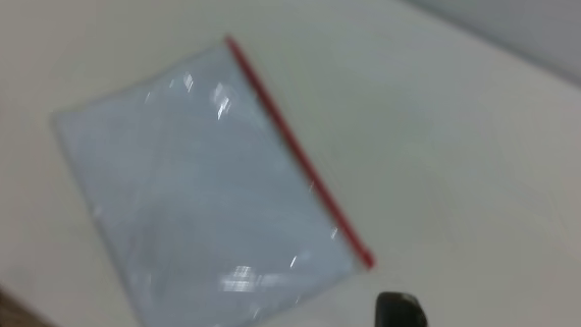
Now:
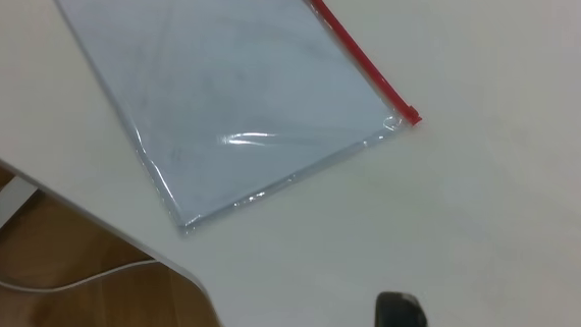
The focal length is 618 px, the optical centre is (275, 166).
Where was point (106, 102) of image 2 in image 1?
[101, 239]
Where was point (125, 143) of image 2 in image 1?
[116, 279]
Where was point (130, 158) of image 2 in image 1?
[120, 295]
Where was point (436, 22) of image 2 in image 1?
[395, 164]
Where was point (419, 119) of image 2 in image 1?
[375, 263]
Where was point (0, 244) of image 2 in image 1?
hidden
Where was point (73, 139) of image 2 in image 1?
[72, 275]
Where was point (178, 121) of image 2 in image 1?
[163, 259]
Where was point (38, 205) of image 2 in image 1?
hidden
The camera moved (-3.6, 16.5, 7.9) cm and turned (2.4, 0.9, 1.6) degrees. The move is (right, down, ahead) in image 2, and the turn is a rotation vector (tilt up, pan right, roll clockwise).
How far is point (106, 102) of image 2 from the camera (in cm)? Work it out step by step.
In image 1: (101, 239)
Lens distortion: small
Corrected for the turn = (101, 239) rotated by (-2.4, -0.9, -1.6) degrees = (92, 271)
Disparity in y = 271 - 102 = 169 px
Pixels from centre = 271 - 166 = 105 px
Depth = (focal length * move down - pixels from centre * move ahead) / disparity = (618 * 16.5 - 105 * 7.9) / 169 = (10197 - 829.5) / 169 = 9367.5 / 169 = 55.4 cm
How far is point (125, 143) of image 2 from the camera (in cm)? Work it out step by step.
In image 1: (116, 279)
Lens distortion: small
Corrected for the turn = (116, 279) rotated by (-2.4, -0.9, -1.6) degrees = (108, 311)
Disparity in y = 311 - 143 = 168 px
Pixels from centre = 311 - 166 = 145 px
Depth = (focal length * move down - pixels from centre * move ahead) / disparity = (618 * 16.5 - 145 * 7.9) / 168 = (10197 - 1145.5) / 168 = 9051.5 / 168 = 53.9 cm
